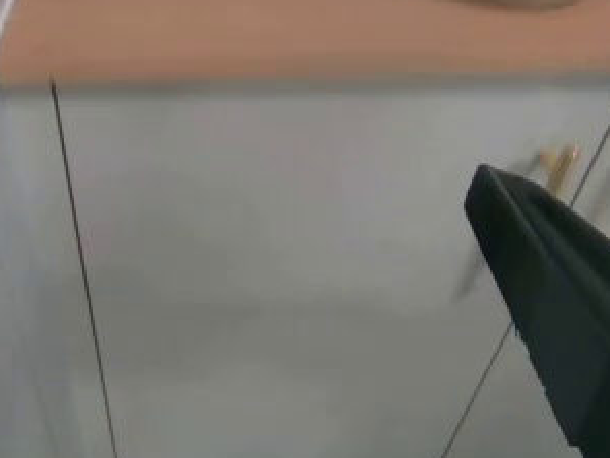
[request] Is the spot at pixel (594, 419) farther from the camera than the cabinet doors at (301, 296), or is it the other way around? Answer in a sentence.
[reply] In this photo, of the spot at pixel (594, 419) and the cabinet doors at (301, 296), the more distant one is the cabinet doors at (301, 296).
[request] what is the distance from camera to the spot at pixel (384, 283) minus the distance to the spot at pixel (341, 29)
Answer in a sentence.
[reply] Measured from the camera, the spot at pixel (384, 283) sits behind the spot at pixel (341, 29) by 0.179 m.
[request] Estimate, in the real 3D scene, the distance from the spot at pixel (514, 360) to the spot at pixel (341, 29). Answer in a sentence.
[reply] The spot at pixel (514, 360) and the spot at pixel (341, 29) sit about 0.449 m from each other.
[request] Along the viewing direction, how far away is the spot at pixel (402, 277)? Answer in a sentence.
[reply] Looking through the camera, the spot at pixel (402, 277) is about 0.612 m away.
[request] In this photo, does the spot at pixel (174, 155) lie less than 0.3 m from the point the shot was taken from?
[reply] No
[request] Tell me the distance from the viewpoint to the spot at pixel (514, 360). Answer in a sentence.
[reply] From where the picture was taken, the spot at pixel (514, 360) is about 0.747 m away.
